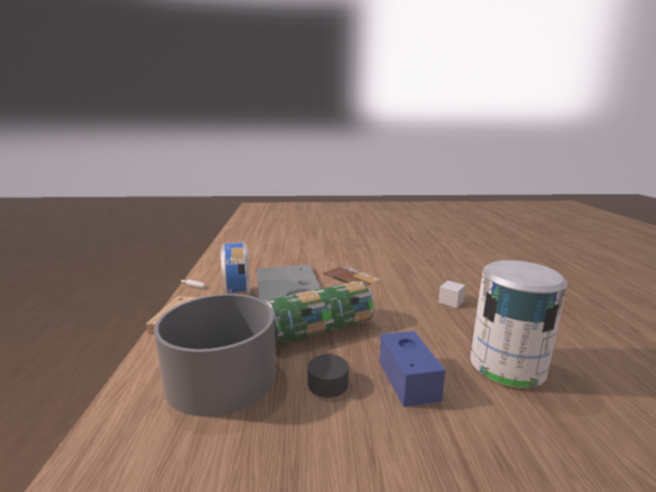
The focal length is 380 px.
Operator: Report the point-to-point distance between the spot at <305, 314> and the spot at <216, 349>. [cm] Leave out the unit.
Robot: 13.2
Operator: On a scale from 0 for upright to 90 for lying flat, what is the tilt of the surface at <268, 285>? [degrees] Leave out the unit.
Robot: 90
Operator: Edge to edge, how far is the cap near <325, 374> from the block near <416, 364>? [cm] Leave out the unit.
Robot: 4.1
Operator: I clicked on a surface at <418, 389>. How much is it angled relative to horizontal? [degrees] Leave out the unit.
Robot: 90
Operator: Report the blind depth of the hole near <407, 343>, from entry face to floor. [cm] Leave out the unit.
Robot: 0.5
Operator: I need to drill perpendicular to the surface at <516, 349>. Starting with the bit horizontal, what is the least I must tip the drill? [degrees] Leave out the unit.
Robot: 0
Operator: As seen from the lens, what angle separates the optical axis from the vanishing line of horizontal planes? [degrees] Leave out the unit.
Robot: 18
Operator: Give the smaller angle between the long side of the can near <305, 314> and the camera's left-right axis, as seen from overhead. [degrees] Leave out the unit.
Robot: 27
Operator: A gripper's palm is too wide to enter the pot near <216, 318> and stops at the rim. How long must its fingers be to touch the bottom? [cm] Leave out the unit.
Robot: 6.4
